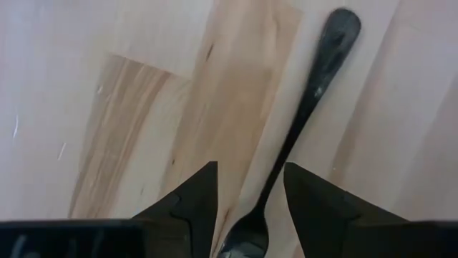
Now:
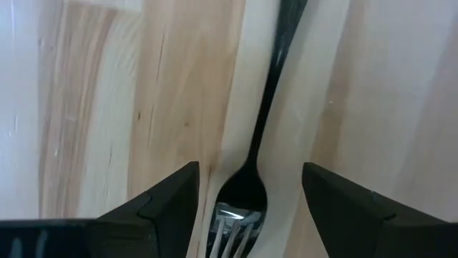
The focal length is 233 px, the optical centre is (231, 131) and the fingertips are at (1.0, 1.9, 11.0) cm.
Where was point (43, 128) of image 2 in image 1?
[84, 161]
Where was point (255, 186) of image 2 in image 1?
[260, 227]
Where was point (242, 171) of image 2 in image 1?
[251, 215]
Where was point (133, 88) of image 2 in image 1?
[173, 138]
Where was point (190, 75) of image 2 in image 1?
[224, 133]
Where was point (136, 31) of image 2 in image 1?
[184, 93]
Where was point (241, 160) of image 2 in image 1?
[252, 206]
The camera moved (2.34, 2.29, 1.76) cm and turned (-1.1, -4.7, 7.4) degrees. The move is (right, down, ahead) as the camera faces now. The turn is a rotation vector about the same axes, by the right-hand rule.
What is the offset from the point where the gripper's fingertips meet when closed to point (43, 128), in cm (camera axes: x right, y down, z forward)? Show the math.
Match in image 1: (84, 161)
Lens distortion: small
Corrected for the turn = (84, 161) rotated by (1.1, 4.7, -7.4) degrees = (114, 172)
Disparity in x = 114 - 43 = 71 px
Pixels from centre = 114 - 231 = -117 px
Depth = (focal length * move right - pixels from centre * move ahead) / disparity = (233 * 2.34 - (-117) * 1.76) / 71 = (545.22 - (-205.92)) / 71 = 751.14 / 71 = 10.6 cm
Right of the camera: about -8.7 cm
Down from the camera: about -0.1 cm
From the fingertips = (right, down, depth) - fingertips = (-8.7, -0.1, 10.6) - (1.0, 1.9, 11.0) = (-9.7, -2.0, -0.4) cm
Would the fingertips close on that exact spot? no
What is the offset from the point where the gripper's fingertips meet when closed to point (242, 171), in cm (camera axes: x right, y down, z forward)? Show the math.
Match in image 1: (251, 215)
Lens distortion: small
Corrected for the turn = (251, 215) rotated by (1.1, 4.7, -7.4) degrees = (281, 206)
Disparity in x = 281 - 242 = 39 px
Pixels from centre = 281 - 231 = 50 px
Depth = (focal length * move right - pixels from centre * move ahead) / disparity = (233 * 2.34 - 50 * 1.76) / 39 = (545.22 - 88) / 39 = 457.22 / 39 = 11.7 cm
Right of the camera = (x - centre x) * depth / focal length = (242 - 231) * 11.7 / 233 = 0.6 cm
Down from the camera = (y - centre y) * depth / focal length = (171 - 131) * 11.7 / 233 = 2.0 cm
From the fingertips = (right, down, depth) - fingertips = (0.6, 2.0, 11.7) - (1.0, 1.9, 11.0) = (-0.4, 0.1, 0.7) cm
Would the fingertips close on that exact spot? maybe
